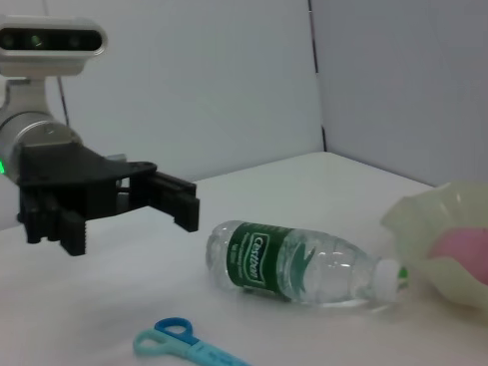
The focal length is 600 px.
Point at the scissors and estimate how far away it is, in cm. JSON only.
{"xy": [183, 345], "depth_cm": 47.8}
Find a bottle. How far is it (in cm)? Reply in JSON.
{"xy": [300, 265], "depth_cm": 50.9}
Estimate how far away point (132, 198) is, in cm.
43.1
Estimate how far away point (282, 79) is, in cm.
97.9
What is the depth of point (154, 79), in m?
0.917
